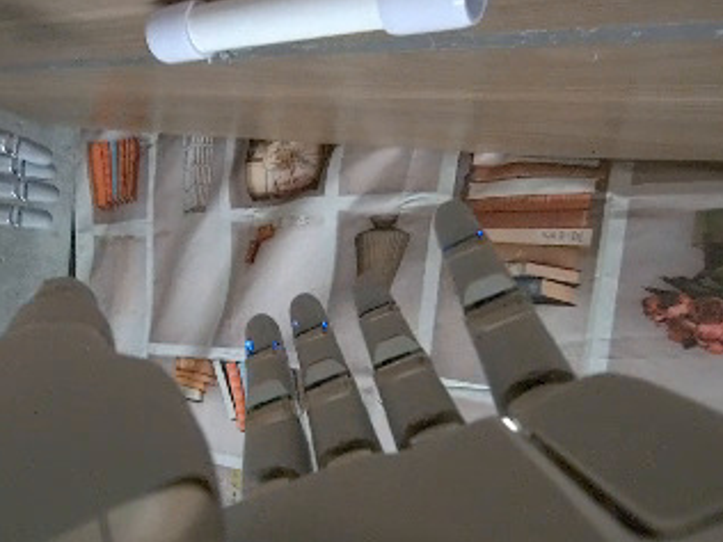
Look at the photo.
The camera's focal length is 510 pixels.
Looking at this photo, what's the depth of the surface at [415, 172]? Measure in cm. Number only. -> 63.7
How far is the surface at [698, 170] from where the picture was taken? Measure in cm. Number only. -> 51.7
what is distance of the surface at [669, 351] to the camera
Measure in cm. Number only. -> 50.5
